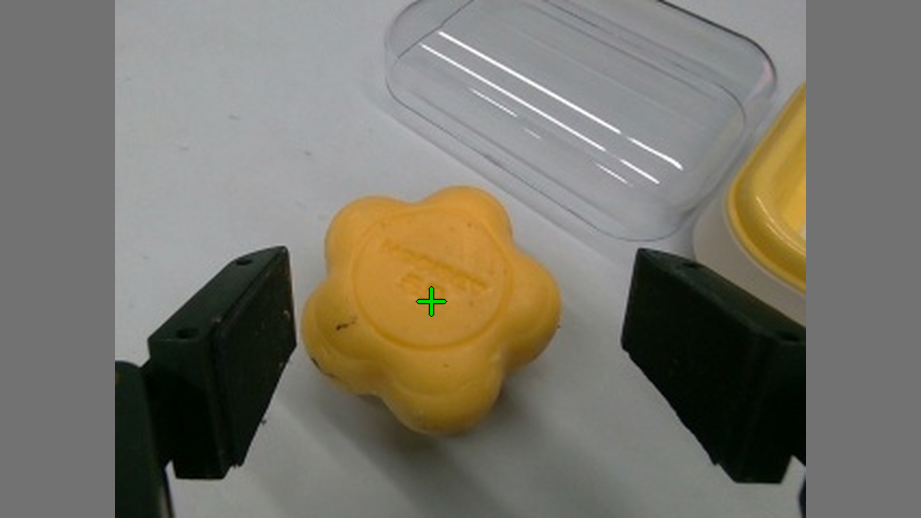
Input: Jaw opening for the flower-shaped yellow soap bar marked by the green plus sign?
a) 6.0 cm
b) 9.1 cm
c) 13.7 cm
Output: a)
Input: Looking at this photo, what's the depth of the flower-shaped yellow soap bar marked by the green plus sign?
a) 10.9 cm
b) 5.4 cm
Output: a)
